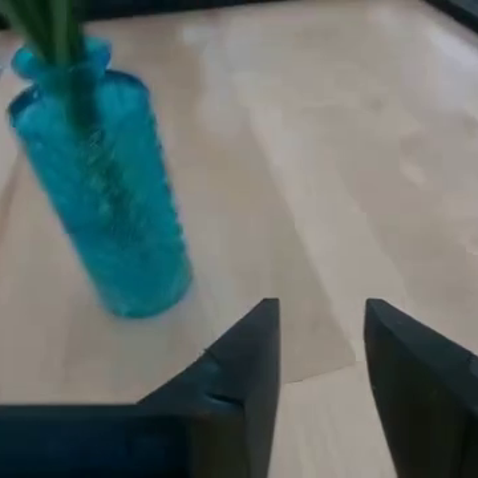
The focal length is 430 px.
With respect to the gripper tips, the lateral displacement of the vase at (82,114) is 87 millimetres left.
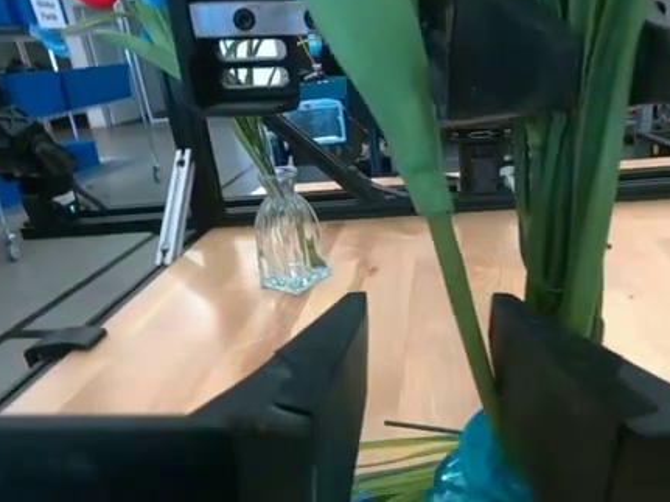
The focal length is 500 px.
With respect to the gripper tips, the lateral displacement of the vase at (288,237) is 104 millimetres left.
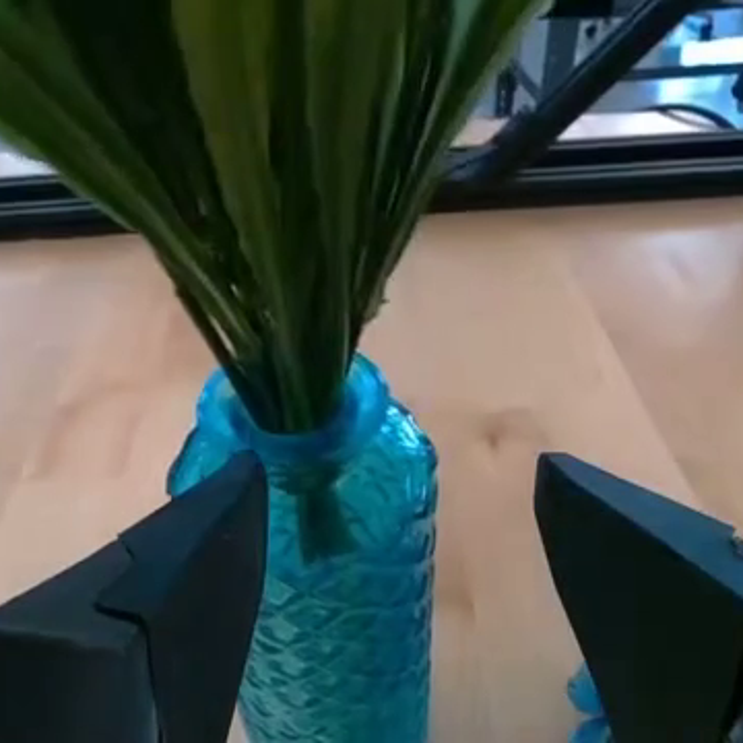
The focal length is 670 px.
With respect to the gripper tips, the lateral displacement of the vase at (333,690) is 12 millimetres left.
